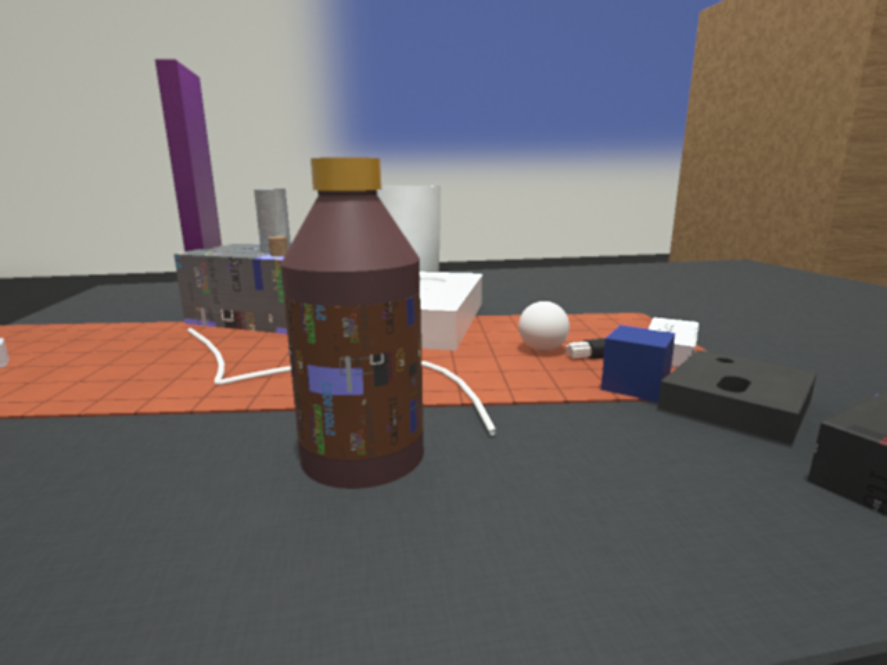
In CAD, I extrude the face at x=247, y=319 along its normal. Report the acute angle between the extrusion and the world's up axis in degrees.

90°.

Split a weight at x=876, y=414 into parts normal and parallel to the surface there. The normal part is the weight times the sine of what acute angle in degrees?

90°.

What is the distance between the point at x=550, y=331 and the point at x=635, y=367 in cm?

8.2 centimetres.

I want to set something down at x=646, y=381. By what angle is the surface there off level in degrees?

90°.

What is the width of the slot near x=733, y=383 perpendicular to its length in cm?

1.5 centimetres.

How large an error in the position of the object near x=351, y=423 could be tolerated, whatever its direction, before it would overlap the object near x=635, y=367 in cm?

13.1 centimetres.

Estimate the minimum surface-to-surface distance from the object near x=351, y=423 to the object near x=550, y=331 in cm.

14.6 centimetres.

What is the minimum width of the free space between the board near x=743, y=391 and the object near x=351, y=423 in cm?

14.6 centimetres.

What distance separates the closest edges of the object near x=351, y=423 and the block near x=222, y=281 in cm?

19.4 centimetres.

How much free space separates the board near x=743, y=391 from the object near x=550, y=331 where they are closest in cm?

8.8 centimetres.

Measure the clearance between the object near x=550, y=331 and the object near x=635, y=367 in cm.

4.6 centimetres.

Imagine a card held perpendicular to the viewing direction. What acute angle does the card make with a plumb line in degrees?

17°.

